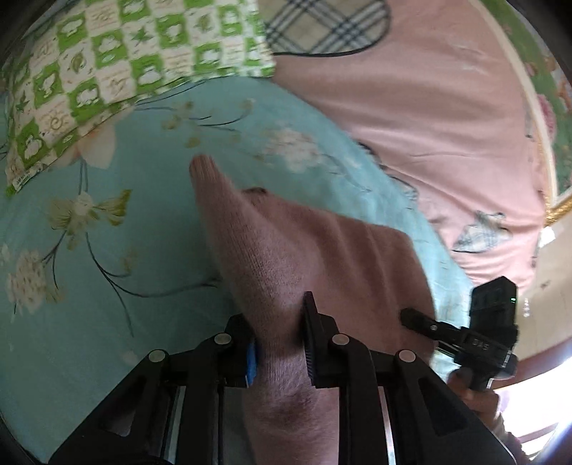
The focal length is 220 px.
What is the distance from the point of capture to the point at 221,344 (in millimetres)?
72

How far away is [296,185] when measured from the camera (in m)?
0.24

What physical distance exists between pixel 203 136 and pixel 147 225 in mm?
108

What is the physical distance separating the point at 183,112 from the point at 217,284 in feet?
0.61

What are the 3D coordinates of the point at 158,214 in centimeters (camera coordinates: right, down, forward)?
(-10.8, -2.1, 16.9)

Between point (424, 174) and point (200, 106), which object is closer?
point (200, 106)

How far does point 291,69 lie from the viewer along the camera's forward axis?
244mm

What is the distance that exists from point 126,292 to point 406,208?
1.372 feet

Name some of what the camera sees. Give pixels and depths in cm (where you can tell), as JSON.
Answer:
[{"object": "green-and-white checked cloth", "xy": [107, 60]}, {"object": "turquoise floral sheet", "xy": [107, 200], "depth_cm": 14.6}, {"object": "pink knitted garment", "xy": [286, 258]}]

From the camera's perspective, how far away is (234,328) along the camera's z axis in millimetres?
85

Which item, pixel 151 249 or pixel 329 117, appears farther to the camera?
pixel 329 117

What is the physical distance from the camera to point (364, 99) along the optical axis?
0.26 m

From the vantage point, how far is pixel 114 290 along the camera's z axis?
132mm

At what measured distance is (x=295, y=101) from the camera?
27.9 centimetres

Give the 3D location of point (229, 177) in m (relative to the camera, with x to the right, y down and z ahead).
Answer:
(-0.052, -0.061, 0.208)

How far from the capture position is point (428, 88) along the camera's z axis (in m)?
0.20

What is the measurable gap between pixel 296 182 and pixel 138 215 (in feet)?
0.56

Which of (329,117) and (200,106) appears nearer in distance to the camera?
(200,106)
